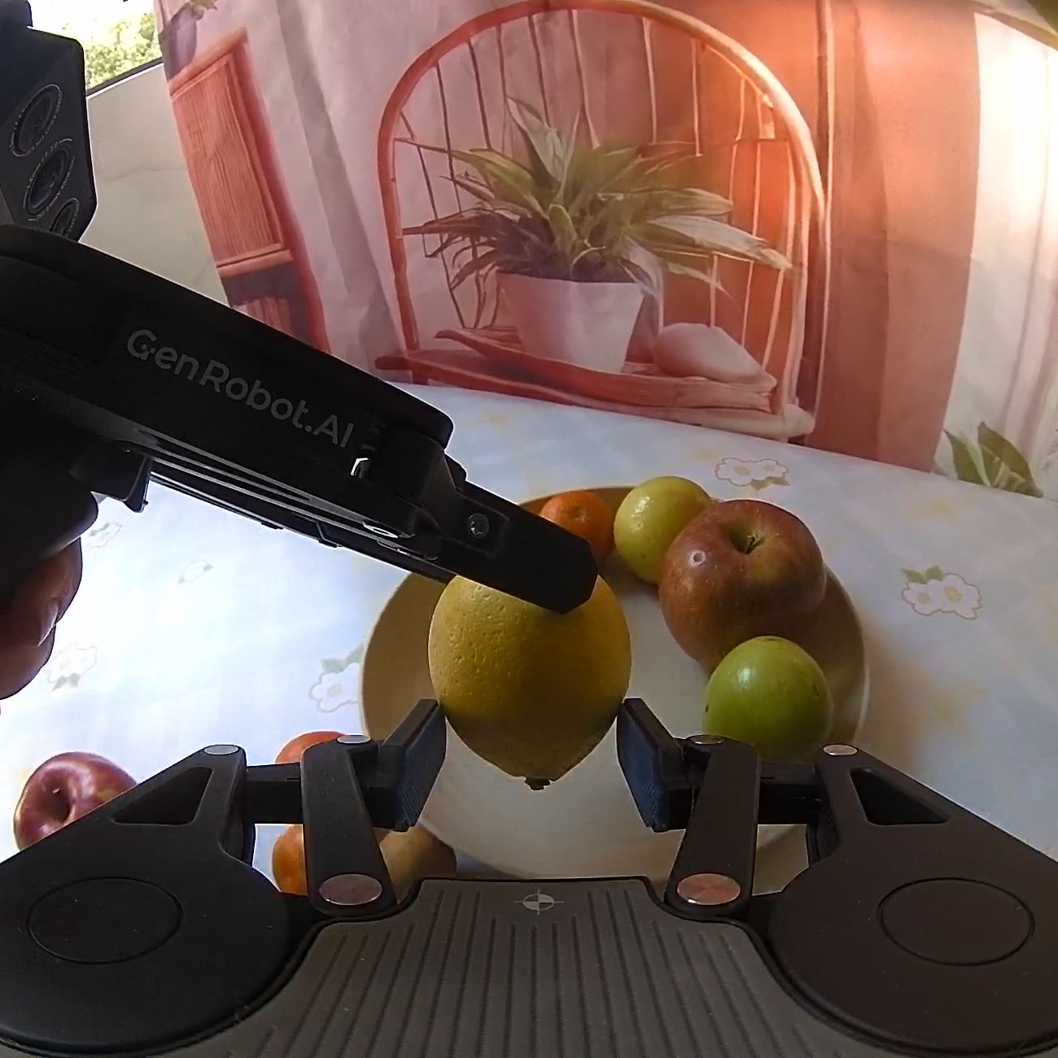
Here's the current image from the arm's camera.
### Can you see whether the yellow citrus or the small brown fruit is farther from the camera?
1. the yellow citrus 2. the small brown fruit
2

### Jaw opening for the yellow citrus?
1. 45 mm 2. 85 mm 3. 162 mm
1

### From the camera, how far is the red apple?
1. 232 mm 2. 113 mm 3. 162 mm
3

### the depth at the flowered tablecloth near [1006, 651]?
1. 101 mm 2. 216 mm
2

